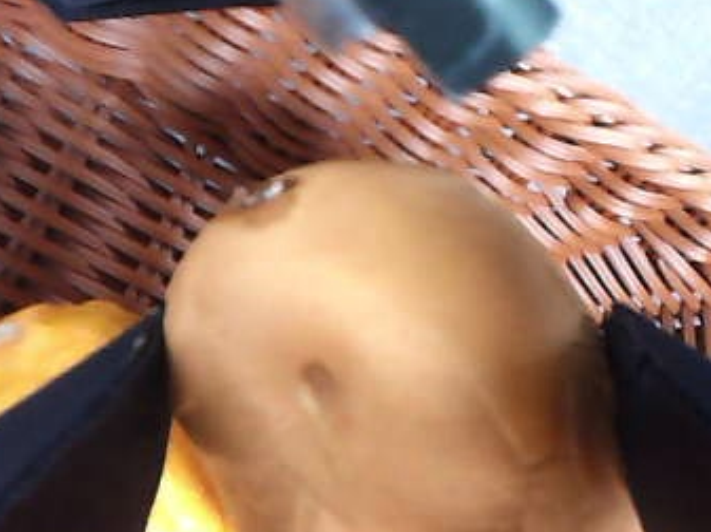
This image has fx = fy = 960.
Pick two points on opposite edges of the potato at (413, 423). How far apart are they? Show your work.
Physical size ≈ 5.3 cm
Opposite edges: (209, 475), (606, 376)
Size in pixels = √((606 - 209)² + (475 - 376)²) = 409 px
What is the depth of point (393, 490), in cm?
11.6
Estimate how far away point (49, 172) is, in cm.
22.3
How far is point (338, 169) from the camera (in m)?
0.130
